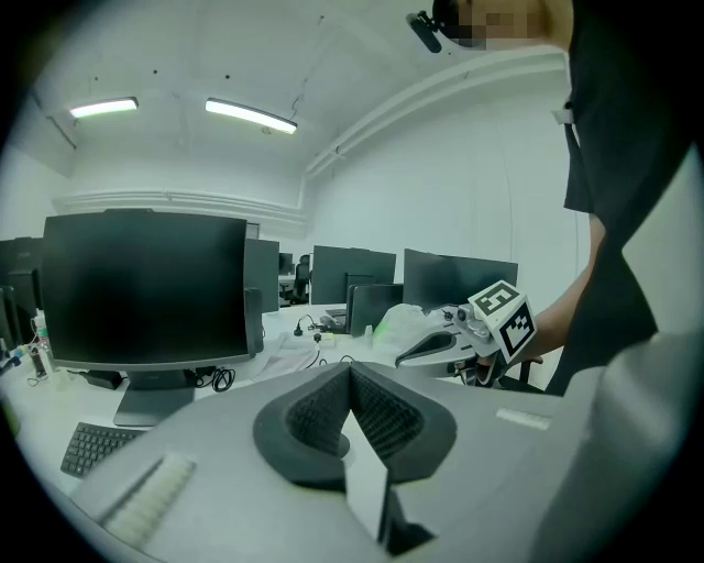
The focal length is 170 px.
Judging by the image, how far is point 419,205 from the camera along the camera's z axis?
1569mm

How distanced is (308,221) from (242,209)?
1.377 m

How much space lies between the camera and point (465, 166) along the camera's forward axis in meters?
1.151

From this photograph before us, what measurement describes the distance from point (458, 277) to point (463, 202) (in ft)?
2.340

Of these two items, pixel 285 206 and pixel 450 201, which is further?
pixel 285 206

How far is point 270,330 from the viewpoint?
75.5 centimetres

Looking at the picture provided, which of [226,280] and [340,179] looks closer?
[226,280]

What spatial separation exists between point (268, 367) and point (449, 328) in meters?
0.527

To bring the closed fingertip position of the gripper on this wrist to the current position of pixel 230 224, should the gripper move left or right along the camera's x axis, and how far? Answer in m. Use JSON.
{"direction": "left", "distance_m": 0.267}

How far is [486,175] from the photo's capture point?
1.024m

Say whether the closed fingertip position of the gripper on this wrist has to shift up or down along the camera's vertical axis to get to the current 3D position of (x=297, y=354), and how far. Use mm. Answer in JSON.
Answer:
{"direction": "down", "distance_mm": 216}

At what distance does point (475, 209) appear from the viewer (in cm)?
114.1

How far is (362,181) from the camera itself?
2241 millimetres

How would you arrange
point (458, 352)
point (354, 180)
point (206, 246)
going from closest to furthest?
point (458, 352) < point (206, 246) < point (354, 180)

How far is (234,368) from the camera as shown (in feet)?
1.411

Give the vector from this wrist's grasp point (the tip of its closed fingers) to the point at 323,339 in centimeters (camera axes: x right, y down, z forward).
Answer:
(-12.4, 19.0, 55.6)

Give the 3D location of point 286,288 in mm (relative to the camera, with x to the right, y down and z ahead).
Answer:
(-1167, 133, 2857)

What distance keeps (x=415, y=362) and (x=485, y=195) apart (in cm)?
156.8

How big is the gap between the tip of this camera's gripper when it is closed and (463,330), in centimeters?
18.4

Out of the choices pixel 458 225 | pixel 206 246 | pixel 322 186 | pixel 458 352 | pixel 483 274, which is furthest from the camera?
pixel 322 186

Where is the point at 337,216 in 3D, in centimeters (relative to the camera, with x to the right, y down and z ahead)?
(-24.9, -111.8, 272.0)

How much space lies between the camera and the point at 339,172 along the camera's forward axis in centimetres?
270.2

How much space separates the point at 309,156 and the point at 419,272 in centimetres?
328.1

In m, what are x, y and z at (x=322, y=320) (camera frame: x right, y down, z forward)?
(-0.163, 0.223, 0.917)

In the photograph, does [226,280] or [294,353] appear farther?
[294,353]

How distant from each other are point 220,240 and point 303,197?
3.129 meters

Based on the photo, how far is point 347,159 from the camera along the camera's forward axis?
253.1 centimetres
